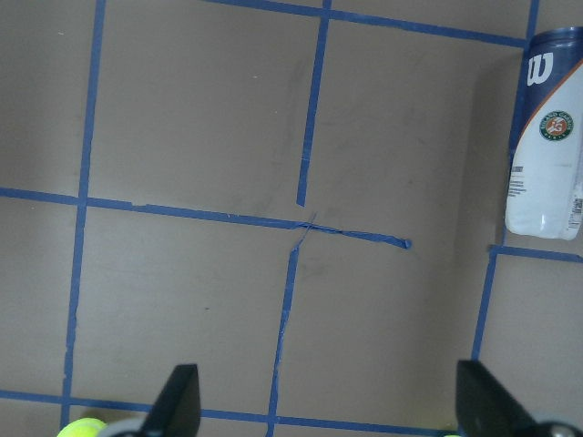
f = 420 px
What's the depth of the spot at [295, 309] in this frame, in centimetres? -> approximately 51.1 centimeters
Need depth of the spot at [115, 303] from the camera. Use centimetres. -> approximately 49.2 centimeters
What distance separates the spot at [374, 142] from the camera, in centimetres? -> approximately 49.7 centimeters
Find the depth of the spot at [349, 119]. Use centimetres. -> approximately 49.2 centimeters
How far does the spot at [562, 365] lie from the point of view of this shot, in centimetres? -> approximately 54.1 centimeters
